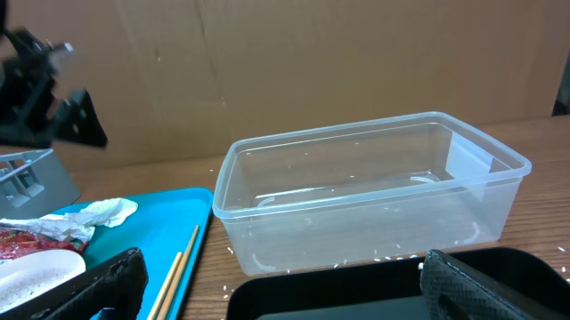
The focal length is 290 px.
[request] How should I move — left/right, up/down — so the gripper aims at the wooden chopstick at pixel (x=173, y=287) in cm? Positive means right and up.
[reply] (-12.2, -19.2)
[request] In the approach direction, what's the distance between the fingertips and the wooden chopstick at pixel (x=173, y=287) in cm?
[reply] 15.8
